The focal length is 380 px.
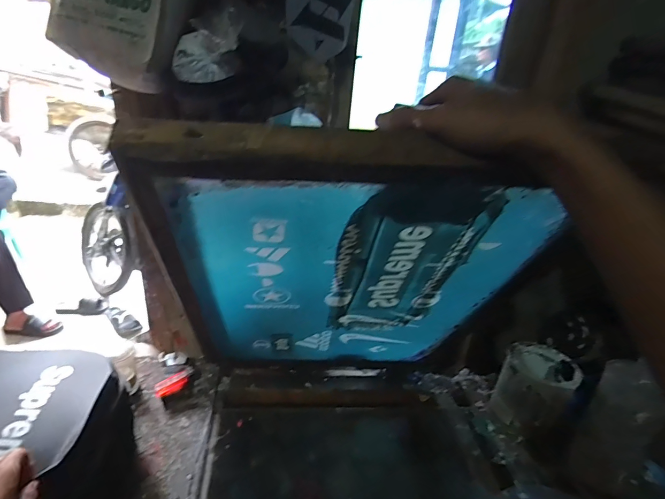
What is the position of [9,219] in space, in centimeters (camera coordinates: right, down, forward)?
(-199.6, -18.4, 218.2)

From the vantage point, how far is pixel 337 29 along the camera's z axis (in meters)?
0.639

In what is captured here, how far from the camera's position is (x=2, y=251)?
1.485 meters

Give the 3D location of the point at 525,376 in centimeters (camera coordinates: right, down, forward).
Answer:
(30.6, 20.3, 64.2)

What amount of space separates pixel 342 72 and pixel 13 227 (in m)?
2.493

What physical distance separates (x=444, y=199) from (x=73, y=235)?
8.791 ft

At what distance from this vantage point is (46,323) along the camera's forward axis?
61.75 inches

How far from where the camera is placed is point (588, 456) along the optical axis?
23.43 inches

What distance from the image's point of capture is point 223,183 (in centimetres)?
31.3

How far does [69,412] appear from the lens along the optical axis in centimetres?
46.4

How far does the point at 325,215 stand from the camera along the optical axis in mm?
362

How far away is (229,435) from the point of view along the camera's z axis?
639 millimetres

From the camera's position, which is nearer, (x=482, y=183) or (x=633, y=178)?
(x=633, y=178)

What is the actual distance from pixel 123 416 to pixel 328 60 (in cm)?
66.5

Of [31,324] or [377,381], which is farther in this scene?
[31,324]

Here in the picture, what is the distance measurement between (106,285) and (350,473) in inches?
61.76

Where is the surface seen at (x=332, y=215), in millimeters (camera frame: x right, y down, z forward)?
(-1, -32, 362)

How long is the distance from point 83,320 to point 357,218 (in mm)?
1835

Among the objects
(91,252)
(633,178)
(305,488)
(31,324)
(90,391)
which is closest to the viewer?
(633,178)

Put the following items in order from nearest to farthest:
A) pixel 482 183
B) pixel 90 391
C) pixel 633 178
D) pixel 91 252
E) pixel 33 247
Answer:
pixel 633 178 → pixel 482 183 → pixel 90 391 → pixel 91 252 → pixel 33 247

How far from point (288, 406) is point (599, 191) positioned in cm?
66.0

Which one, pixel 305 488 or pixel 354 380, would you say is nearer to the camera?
pixel 354 380

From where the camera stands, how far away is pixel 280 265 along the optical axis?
427 millimetres
